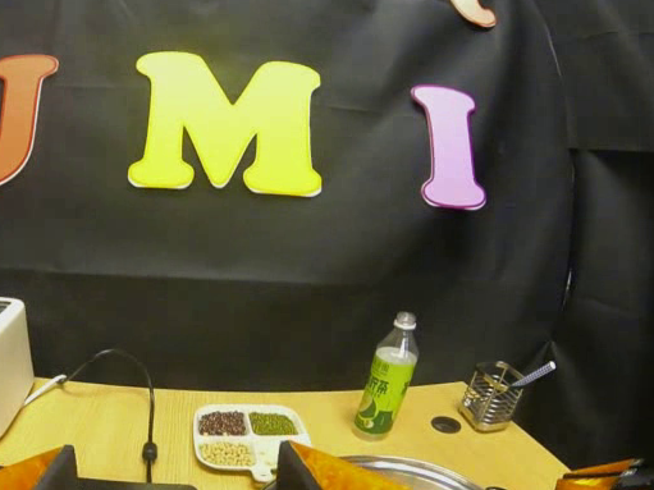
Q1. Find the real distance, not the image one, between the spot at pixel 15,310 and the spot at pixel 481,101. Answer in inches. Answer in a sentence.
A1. The 3D distance between the spot at pixel 15,310 and the spot at pixel 481,101 comes to 38.0 in.

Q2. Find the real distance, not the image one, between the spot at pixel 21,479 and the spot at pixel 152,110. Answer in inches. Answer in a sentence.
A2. The 3D distance between the spot at pixel 21,479 and the spot at pixel 152,110 comes to 25.7 in.

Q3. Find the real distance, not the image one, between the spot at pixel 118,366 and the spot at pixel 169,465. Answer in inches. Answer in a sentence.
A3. The 3D distance between the spot at pixel 118,366 and the spot at pixel 169,465 comes to 12.4 in.

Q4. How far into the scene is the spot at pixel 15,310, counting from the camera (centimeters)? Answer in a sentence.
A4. The z-distance from the camera to the spot at pixel 15,310 is 40.5 cm.

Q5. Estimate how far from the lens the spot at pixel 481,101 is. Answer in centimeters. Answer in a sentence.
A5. The spot at pixel 481,101 lies at roughly 81.0 cm from the camera.

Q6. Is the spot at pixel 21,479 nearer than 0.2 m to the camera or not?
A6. Yes

